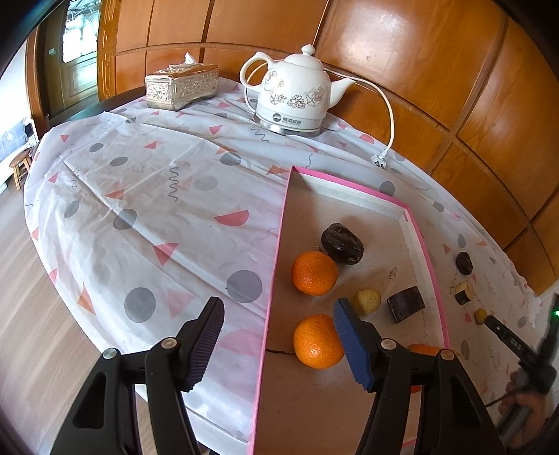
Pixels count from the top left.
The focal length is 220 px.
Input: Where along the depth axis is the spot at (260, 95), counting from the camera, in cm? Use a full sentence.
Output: The camera is separated from the spot at (260, 95) by 35.9 centimeters.
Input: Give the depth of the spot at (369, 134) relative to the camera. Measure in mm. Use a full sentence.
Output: The spot at (369, 134) appears at a camera distance of 438 millimeters.
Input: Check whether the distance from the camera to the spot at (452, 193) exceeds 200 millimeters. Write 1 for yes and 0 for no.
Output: 1
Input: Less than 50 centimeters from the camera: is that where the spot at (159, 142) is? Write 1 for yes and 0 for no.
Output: 1
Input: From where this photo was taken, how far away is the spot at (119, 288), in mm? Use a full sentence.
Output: From the lens, the spot at (119, 288) is about 149 millimeters away.
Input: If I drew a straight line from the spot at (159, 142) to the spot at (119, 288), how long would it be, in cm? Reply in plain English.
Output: Straight-line distance, the spot at (159, 142) to the spot at (119, 288): 26.3 centimeters.
